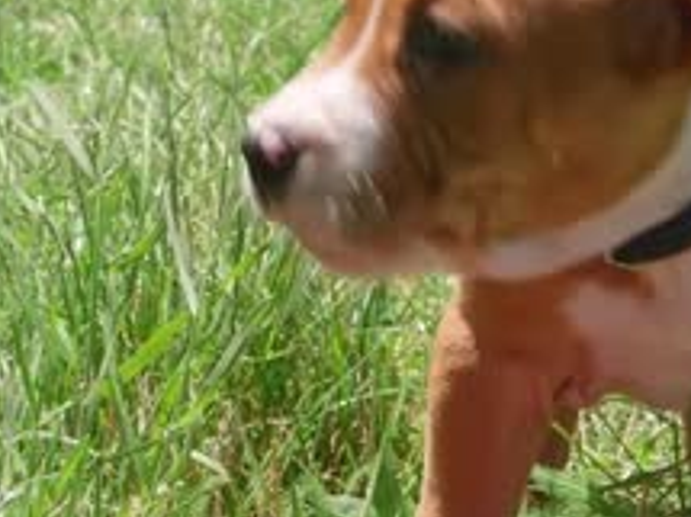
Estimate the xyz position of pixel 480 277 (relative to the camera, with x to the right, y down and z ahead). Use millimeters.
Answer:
(124, 18, 2925)

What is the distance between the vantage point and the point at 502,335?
10.0 feet

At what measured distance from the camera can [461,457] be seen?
3090 mm

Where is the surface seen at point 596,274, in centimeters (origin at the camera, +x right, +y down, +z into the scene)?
(23, 2, 298)

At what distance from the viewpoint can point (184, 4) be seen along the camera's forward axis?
15.4 feet

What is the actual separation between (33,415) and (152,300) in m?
0.30

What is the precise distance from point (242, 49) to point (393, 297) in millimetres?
733

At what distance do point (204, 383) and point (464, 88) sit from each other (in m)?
0.79

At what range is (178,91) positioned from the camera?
405cm

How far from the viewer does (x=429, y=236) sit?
8.98 feet

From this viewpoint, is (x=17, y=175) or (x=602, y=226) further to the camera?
(x=17, y=175)

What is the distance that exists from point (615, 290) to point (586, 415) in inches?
31.5

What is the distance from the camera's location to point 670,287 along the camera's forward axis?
2982 millimetres

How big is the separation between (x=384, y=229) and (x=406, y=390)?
0.92 m

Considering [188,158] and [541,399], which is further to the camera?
[188,158]

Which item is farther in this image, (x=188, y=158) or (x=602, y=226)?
(x=188, y=158)

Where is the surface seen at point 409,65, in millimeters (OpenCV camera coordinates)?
(54, -163, 2689)

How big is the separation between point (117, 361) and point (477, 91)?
0.80 m

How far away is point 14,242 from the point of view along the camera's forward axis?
3.55 meters

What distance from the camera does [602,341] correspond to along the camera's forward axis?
3.04 m

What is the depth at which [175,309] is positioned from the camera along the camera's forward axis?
348 cm
